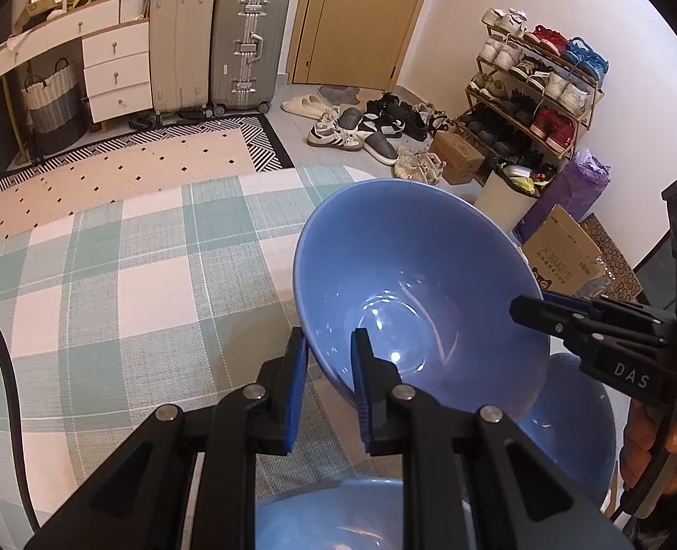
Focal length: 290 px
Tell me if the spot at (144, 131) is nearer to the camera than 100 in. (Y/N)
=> Y.
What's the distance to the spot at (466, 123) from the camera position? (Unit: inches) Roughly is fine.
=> ~68 in.
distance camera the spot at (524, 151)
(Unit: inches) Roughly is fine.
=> ~58 in.
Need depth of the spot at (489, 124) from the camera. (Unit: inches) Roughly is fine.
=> ~64 in.
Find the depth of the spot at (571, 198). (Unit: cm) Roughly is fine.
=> ~113 cm.
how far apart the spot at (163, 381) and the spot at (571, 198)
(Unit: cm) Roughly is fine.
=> ~177 cm.
